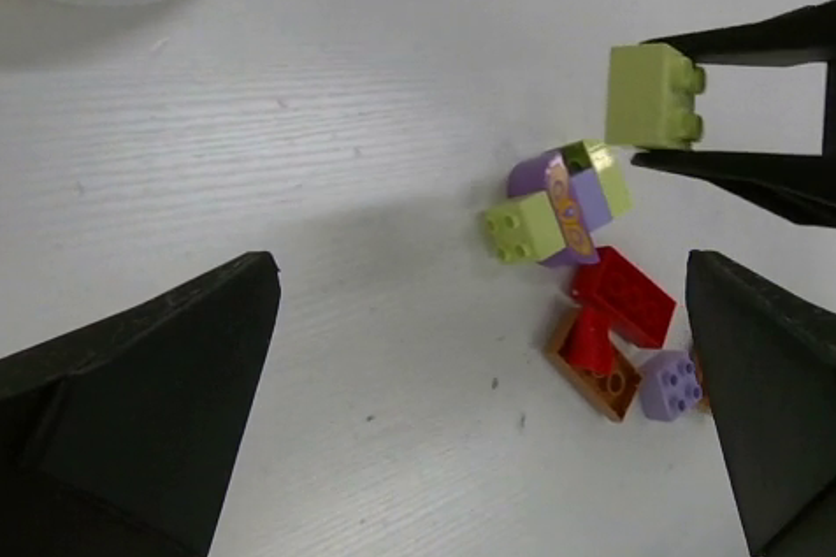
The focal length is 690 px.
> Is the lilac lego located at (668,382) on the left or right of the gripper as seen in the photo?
Right!
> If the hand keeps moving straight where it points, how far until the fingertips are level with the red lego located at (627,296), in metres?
0.120 m from the fingertips.
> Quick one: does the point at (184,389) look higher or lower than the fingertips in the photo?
In the photo, the point at (184,389) appears lower than the fingertips.
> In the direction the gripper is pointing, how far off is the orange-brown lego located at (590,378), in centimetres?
7.9 cm from the fingertips.
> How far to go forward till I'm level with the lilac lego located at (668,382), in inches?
Still 3.3 in.
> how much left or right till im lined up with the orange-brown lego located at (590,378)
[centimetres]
5.5 cm right or so.
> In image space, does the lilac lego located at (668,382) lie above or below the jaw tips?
The lilac lego located at (668,382) appears below the jaw tips in the photo.
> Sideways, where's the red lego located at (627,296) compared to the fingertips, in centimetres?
My estimate is 7.7 cm right.
